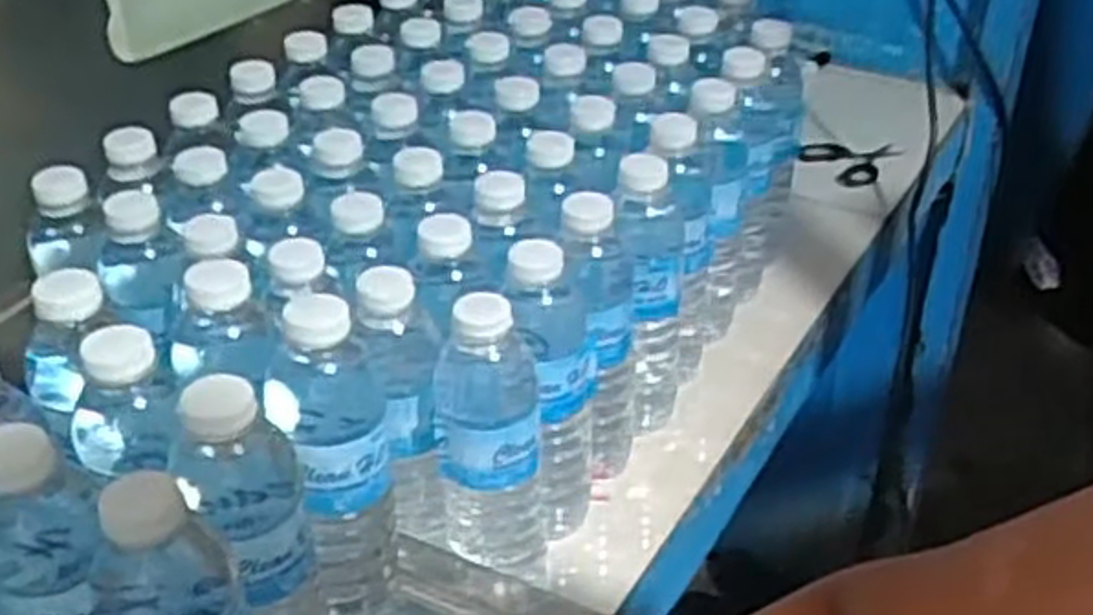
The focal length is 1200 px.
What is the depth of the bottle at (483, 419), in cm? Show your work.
Opposite edges: (481, 291), (500, 572)
True span ≈ 16.2 cm
Span in pixels = √((500 − 481)² + (572 − 291)²) = 282 px
Depth = focal length × true span ÷ span in pixels = 1200 × 16.2 ÷ 282 = 68.9 cm
